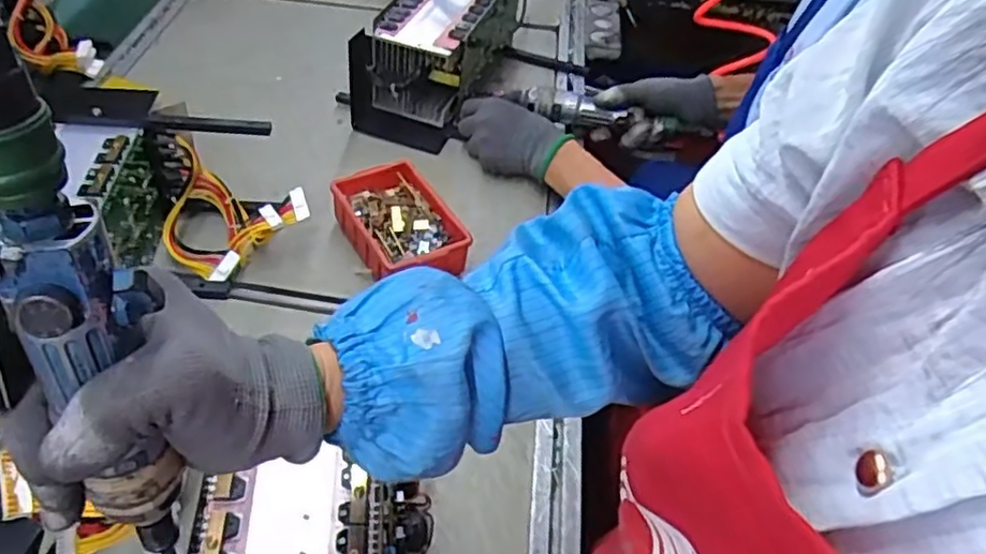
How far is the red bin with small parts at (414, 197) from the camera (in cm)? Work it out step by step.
Edges: (338, 225), (465, 226)
Actual span ≈ 13.6 cm
Span in the image = √((465 - 338)² + (226 - 225)²) = 127 px
Focal length ≈ 700 px
Depth = focal length · actual span / span in the image = 700 · 13.6 / 127 = 75.0 cm
